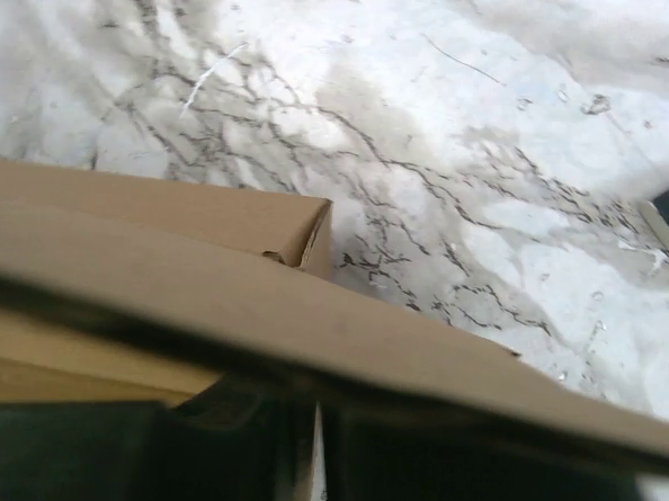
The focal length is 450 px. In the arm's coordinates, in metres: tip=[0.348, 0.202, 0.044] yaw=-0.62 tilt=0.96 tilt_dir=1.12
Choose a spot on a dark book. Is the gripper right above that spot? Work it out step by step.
Dark book: pixel (665, 212)
Spot straight below the gripper: (329, 317)
Error right in the picture ≈ 0.115 m
Error up in the picture ≈ 0.035 m
Picture right, in the arm's axes = (cos(yaw), sin(yaw)) = (cos(-0.62), sin(-0.62)) = (0.814, -0.581)
Picture up, in the arm's axes = (-sin(yaw), cos(yaw)) = (0.581, 0.814)
Move = error right × picture right + error up × picture up = 0.115 × (0.814, -0.581) + 0.035 × (0.581, 0.814) = (0.114, -0.038) m
Goal = tip + move = (0.348, 0.202) + (0.114, -0.038) = (0.462, 0.164) m
Distance to move = √(0.114² + (-0.038)²) = 0.120 m
Lined up (within 0.02 m)? 0.120 ≥ 0.02, so no
